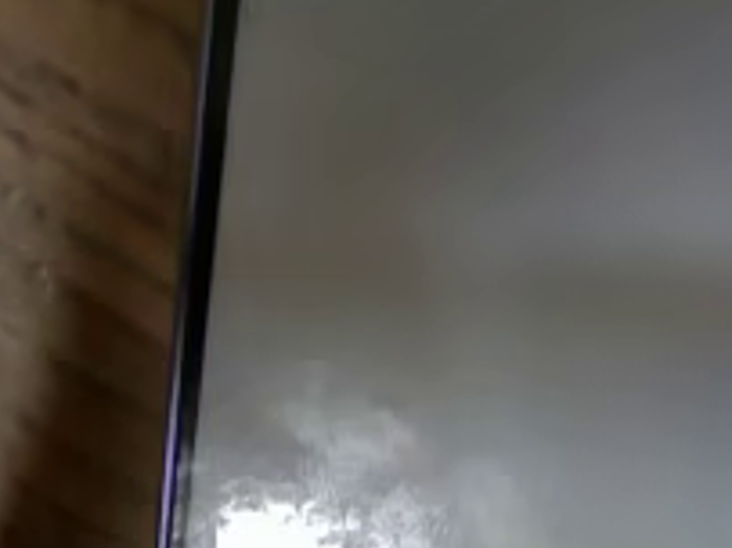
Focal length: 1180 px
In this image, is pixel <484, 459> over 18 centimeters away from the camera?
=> No
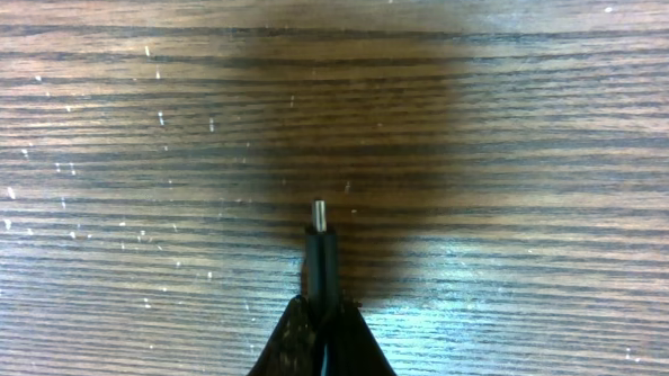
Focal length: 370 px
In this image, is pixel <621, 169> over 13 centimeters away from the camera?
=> No
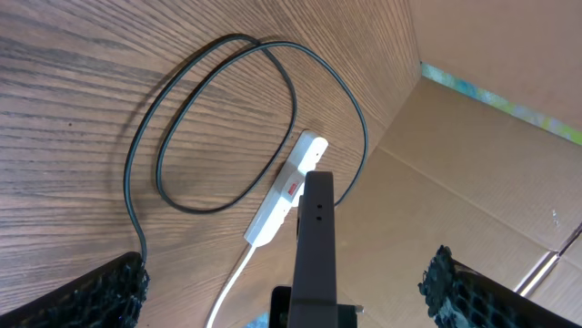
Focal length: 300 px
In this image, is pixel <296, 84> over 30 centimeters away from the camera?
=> Yes
